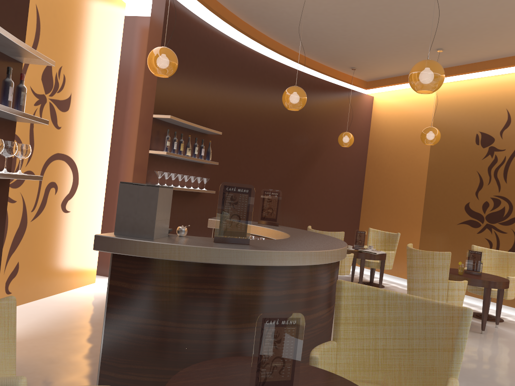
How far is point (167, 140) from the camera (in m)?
5.585
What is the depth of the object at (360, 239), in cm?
758.1
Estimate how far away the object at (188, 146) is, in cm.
609.8
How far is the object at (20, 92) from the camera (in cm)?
319.1
